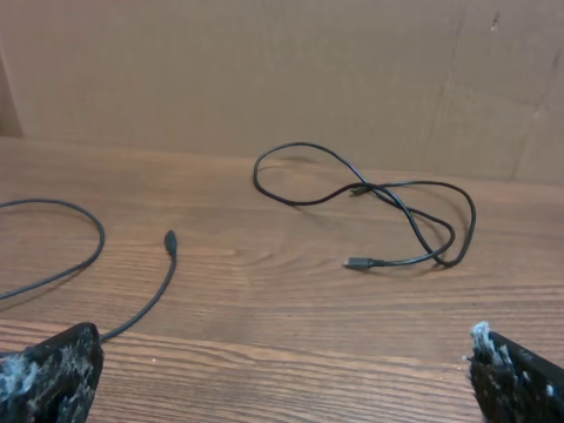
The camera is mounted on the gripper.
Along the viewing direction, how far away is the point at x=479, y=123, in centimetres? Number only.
56.6

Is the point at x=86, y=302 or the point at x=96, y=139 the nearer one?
point at x=86, y=302

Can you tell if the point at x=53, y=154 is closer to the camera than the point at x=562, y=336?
nope

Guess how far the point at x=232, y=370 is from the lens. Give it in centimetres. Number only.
28.0

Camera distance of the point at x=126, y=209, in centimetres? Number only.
46.7

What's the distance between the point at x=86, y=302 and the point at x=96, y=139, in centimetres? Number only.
39.4

